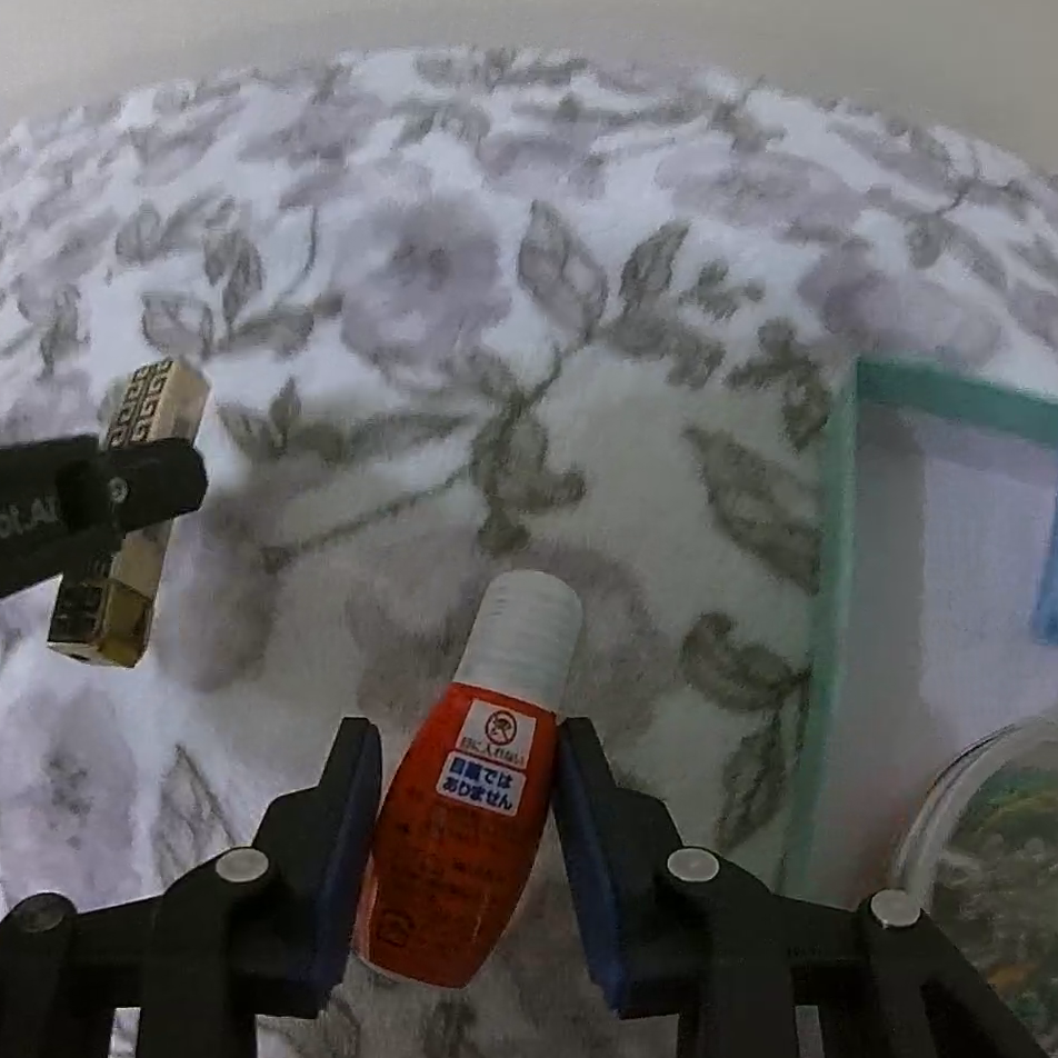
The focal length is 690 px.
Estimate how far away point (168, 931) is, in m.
0.063
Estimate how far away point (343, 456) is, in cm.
18.5
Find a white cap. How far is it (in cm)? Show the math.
Position in the image: (529, 619)
Endpoints: (475, 620), (573, 651)
Size in pixels = sqrt((573 - 475)^2 + (651 - 620)^2) = 103 px
Real size: about 2.0 cm
Depth = focal length * real size / size in pixels = 690 * 2.0 / 103 = 13.4 cm
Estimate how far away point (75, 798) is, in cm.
15.5
